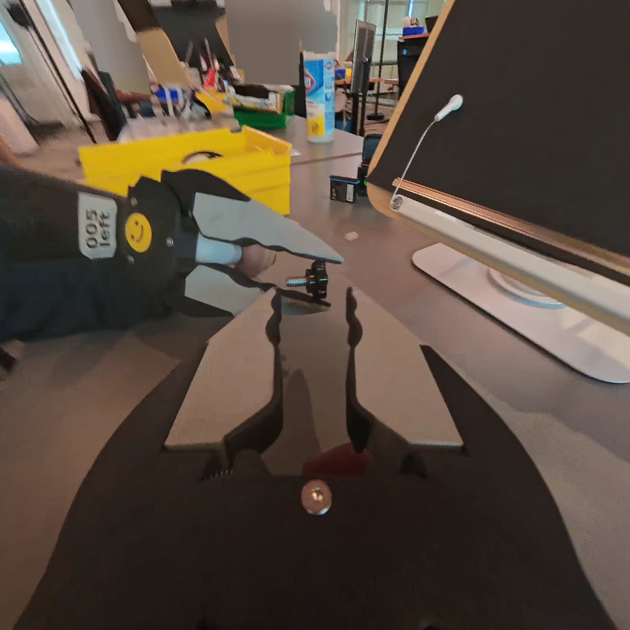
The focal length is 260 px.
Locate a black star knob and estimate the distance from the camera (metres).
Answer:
[316,280], 0.145 metres

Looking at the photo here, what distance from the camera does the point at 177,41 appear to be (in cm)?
439.4

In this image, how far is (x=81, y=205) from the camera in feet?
0.516

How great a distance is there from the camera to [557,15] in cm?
17.8

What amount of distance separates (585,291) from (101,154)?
626 millimetres

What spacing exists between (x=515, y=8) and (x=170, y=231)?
299 mm

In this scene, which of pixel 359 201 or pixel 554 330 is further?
pixel 359 201

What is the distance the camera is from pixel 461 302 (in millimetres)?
280

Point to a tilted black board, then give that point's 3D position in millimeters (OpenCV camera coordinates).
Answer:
[528, 119], at (151, -138, 187)

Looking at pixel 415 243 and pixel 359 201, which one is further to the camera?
pixel 359 201

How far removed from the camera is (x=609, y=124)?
158 mm

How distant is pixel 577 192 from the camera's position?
0.167 metres

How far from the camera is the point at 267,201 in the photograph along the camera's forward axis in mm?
415

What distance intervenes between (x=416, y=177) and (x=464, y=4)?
0.456 ft

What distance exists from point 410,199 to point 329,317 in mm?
131

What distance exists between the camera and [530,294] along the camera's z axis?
0.891 feet

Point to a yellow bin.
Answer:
[191, 160]

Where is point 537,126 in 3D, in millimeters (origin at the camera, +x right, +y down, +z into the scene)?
(154, -130, 183)

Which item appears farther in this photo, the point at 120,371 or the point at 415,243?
the point at 415,243

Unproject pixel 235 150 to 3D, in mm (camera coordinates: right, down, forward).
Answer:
(-156, -321, 515)
